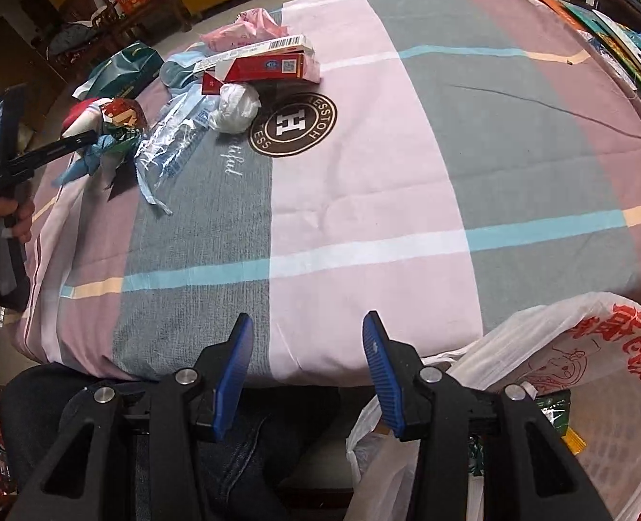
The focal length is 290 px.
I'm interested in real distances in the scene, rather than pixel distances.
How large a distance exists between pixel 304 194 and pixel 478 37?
27.7 cm

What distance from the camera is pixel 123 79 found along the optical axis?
304 millimetres

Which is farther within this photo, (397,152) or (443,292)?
(397,152)

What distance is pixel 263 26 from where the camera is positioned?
0.780 feet

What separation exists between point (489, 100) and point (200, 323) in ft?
0.962

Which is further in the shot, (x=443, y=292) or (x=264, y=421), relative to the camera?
(x=264, y=421)

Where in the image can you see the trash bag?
(602,366)

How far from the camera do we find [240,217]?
21.4 cm

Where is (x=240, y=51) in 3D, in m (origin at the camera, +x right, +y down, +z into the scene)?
(-0.083, -0.221, 0.246)

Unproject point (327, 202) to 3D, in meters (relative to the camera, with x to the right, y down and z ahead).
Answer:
(0.005, -0.039, 0.199)

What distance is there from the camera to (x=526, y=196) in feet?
0.536

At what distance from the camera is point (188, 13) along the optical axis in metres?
1.457

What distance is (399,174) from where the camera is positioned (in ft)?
0.633

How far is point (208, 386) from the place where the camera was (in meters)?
0.075

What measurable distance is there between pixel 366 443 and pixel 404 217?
158 mm

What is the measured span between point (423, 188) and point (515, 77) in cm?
17.5

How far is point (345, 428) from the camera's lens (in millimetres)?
538

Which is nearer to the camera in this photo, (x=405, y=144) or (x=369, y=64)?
(x=405, y=144)
